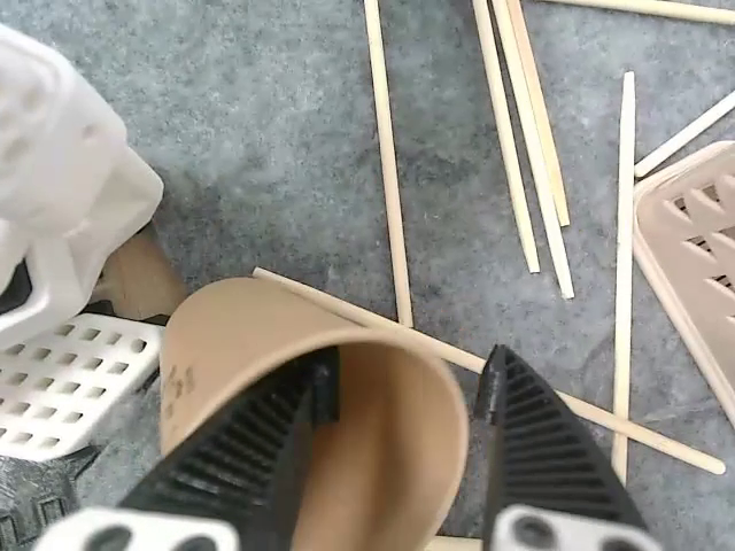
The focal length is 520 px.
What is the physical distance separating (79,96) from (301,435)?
0.09 metres

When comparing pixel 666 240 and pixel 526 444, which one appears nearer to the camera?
pixel 526 444

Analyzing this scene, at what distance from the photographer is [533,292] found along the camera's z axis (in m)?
0.21

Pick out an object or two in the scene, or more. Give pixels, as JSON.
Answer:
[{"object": "paper cup", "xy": [286, 344]}]

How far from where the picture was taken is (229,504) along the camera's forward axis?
8.1 cm

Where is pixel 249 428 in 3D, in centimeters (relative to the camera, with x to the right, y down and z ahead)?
(-2.4, 2.8, 9.6)

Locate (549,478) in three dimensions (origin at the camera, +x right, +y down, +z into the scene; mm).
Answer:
(29, 35, 89)

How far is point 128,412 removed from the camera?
0.621 feet

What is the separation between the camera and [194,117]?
8.20 inches

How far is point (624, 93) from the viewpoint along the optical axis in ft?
0.75

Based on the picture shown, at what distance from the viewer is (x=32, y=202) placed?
0.11 meters

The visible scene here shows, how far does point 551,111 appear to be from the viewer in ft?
0.73

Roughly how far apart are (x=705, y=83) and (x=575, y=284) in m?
0.11

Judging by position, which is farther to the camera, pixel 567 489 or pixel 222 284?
pixel 222 284

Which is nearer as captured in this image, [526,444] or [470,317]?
[526,444]

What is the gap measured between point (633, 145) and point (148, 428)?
22.7 centimetres

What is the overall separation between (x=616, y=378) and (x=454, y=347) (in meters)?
0.07

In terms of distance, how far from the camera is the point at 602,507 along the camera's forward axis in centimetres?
8.3
